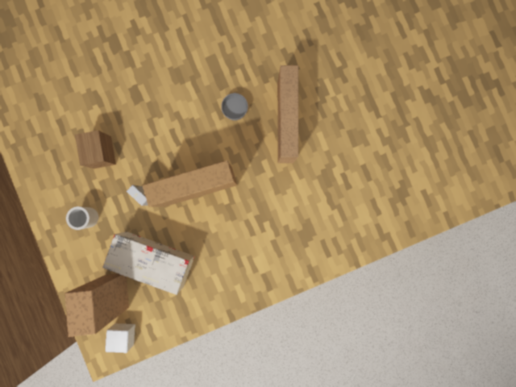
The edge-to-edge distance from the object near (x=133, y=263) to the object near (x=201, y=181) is 2.3 inches.
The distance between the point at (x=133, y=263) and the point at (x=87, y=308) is 3.5 inches.
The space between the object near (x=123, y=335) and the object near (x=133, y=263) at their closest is 3.2 inches.
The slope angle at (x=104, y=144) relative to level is 89 deg.
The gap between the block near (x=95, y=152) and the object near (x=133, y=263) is 4.3 inches.
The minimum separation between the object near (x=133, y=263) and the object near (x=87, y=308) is 0.4 inches.
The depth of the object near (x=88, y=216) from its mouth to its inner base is 1.2 inches.
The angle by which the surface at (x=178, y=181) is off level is 0 deg.
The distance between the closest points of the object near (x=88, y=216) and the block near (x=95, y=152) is 2.4 inches.
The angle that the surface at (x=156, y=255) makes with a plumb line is 90 deg.
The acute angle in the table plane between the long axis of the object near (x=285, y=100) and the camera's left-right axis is 90 deg.
